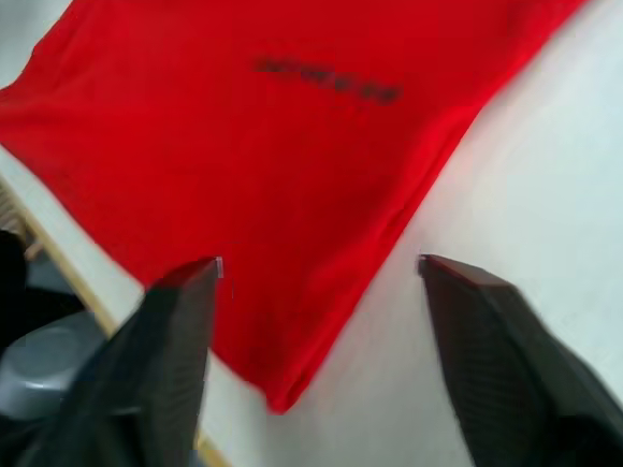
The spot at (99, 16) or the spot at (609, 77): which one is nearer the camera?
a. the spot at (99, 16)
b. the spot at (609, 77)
b

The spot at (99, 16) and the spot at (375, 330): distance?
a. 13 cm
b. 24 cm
b

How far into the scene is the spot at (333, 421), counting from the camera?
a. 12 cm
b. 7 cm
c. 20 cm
a

